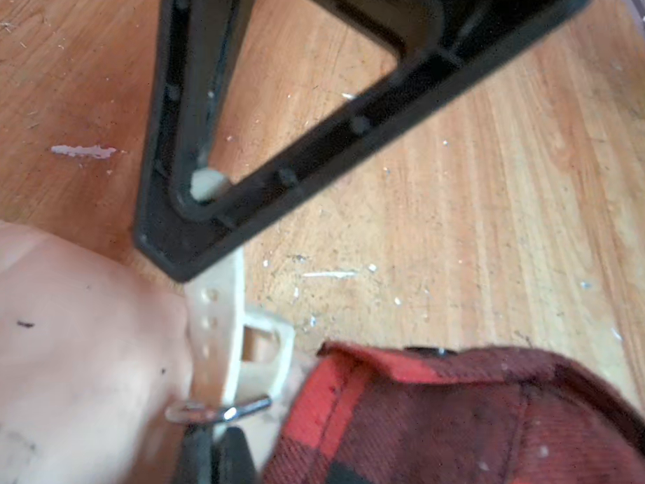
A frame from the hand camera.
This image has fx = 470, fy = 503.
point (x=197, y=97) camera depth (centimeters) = 8.4
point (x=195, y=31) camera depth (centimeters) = 7.6
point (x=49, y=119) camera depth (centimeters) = 19.2
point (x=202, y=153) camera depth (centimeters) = 9.1
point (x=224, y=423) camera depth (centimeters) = 10.6
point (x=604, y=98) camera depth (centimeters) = 31.0
